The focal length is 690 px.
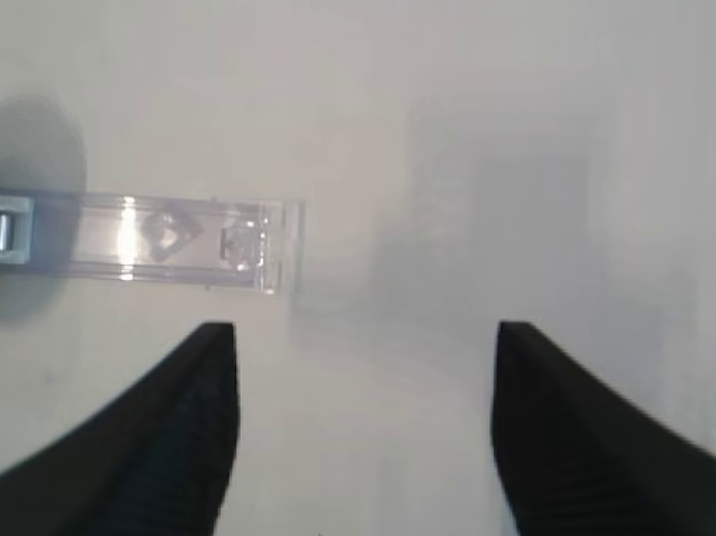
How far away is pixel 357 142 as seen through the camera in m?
0.281

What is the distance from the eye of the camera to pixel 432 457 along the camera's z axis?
0.294 metres

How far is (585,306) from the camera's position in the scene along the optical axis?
292mm

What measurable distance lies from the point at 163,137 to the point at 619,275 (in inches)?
7.75

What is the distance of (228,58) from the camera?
0.904 ft

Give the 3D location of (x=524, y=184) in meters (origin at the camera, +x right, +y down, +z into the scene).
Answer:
(0.069, -0.035, 0.286)

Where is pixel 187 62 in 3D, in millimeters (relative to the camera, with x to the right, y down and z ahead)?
(-69, -83, 275)

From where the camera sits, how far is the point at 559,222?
0.288 m

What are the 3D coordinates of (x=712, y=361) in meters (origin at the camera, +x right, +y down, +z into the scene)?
(0.151, 0.039, 0.297)

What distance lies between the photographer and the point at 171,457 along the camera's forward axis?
0.284 feet

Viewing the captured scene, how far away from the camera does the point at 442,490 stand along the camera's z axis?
295mm

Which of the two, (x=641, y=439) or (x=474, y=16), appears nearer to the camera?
(x=641, y=439)

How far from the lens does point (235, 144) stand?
0.278 meters

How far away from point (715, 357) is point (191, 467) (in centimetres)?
26.6

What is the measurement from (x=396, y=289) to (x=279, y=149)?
0.247 feet

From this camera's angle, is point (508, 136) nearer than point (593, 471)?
No

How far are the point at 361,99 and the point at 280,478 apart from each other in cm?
15.9

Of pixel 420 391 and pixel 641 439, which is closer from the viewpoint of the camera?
pixel 641 439

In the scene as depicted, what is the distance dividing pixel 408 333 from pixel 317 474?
0.069m

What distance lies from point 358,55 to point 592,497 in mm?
230

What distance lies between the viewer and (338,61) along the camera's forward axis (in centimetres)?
27.8
